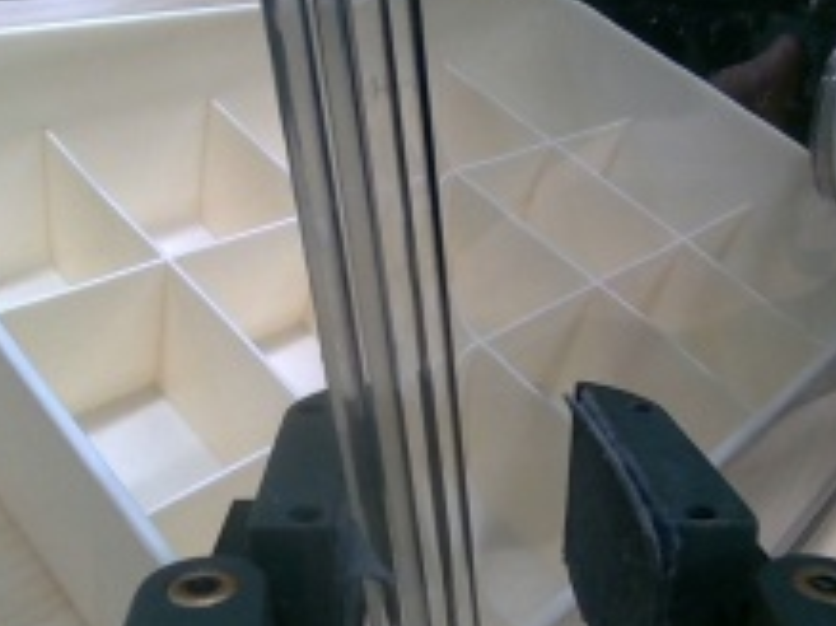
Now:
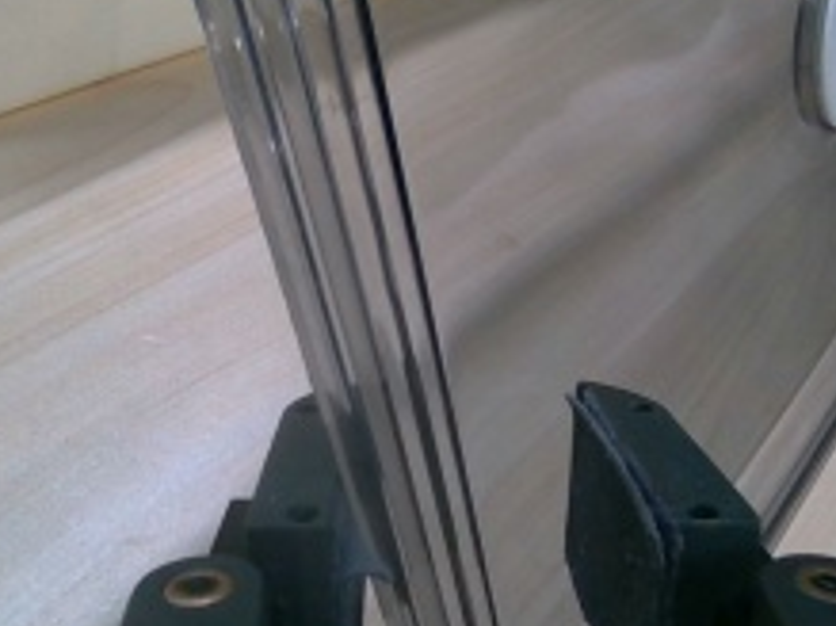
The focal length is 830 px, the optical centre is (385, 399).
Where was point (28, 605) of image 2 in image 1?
out of view
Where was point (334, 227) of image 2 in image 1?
moved
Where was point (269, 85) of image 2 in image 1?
moved
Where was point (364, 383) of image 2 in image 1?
moved
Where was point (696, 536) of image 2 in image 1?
on the gripper
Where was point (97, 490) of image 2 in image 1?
out of view
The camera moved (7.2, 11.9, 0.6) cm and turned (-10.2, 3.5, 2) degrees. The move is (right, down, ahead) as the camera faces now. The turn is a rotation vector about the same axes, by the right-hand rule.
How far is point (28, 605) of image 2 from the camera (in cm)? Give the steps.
Match in image 1: out of view, so can't triangulate
Estimated depth: about 13.8 cm
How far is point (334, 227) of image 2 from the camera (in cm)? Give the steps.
Match in image 1: it moved, so can't triangulate
Estimated depth: about 6.8 cm
